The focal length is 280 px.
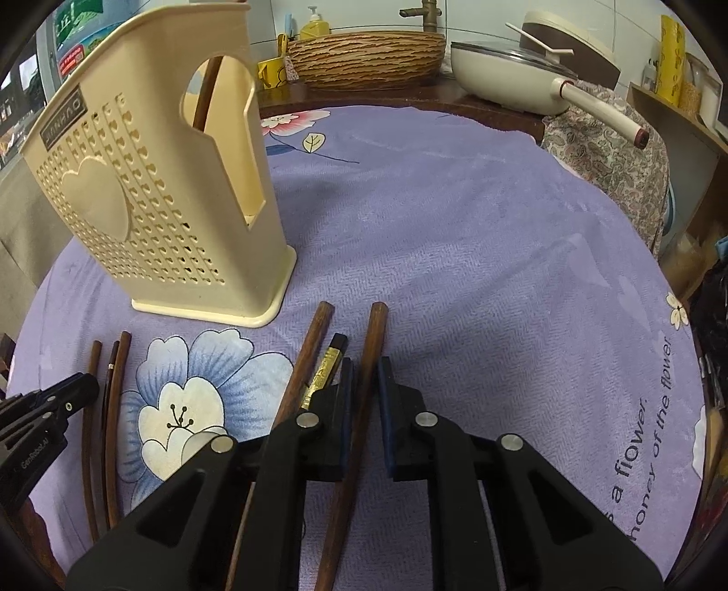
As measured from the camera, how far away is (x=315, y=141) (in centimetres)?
29.7

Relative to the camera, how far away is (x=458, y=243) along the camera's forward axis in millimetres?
166

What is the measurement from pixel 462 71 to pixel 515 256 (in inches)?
19.43

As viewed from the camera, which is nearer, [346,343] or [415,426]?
[415,426]

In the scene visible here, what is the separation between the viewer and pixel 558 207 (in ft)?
0.587

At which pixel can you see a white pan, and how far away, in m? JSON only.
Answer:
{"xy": [523, 77], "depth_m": 0.318}

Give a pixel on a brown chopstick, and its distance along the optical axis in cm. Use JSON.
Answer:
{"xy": [314, 341], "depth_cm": 13.7}

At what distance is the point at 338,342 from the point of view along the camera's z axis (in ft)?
0.442

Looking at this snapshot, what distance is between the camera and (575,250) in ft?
0.502

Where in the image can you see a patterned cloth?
(610, 150)

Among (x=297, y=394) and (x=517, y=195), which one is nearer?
(x=297, y=394)

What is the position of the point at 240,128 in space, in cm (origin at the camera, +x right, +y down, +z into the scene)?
(-5.5, -7.4, 10.1)

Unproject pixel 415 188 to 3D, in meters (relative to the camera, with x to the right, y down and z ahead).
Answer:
(0.041, -0.083, 0.210)

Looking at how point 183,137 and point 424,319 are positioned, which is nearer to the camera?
point 183,137

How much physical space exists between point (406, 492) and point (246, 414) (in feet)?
0.267

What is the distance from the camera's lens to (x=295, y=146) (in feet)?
0.961

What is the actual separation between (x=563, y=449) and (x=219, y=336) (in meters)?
0.189

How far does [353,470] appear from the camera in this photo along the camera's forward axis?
0.098 m

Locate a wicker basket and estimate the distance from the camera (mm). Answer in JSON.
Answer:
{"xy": [364, 57], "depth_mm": 405}

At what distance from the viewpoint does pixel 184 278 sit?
12.6cm

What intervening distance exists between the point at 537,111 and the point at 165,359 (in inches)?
25.55
